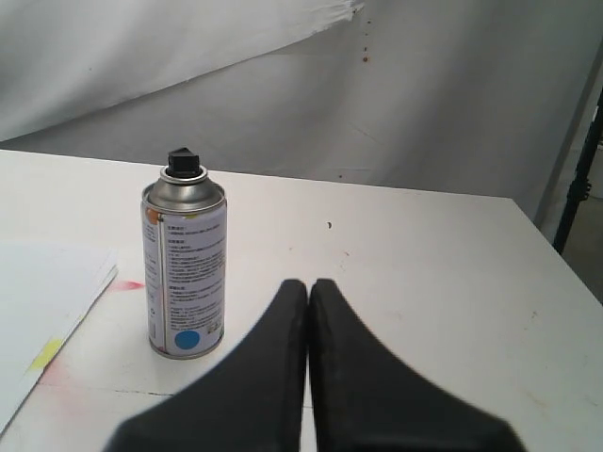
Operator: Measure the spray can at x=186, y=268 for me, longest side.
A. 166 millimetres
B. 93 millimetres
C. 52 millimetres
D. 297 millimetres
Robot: A
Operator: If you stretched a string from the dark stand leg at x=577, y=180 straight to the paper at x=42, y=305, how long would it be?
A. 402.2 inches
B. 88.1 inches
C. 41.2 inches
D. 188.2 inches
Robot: C
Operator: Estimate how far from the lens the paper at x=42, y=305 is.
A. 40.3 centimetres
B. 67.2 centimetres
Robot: A
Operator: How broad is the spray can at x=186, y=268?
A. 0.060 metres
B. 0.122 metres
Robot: A
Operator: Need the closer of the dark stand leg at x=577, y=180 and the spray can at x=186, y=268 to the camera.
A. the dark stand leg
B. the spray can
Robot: B
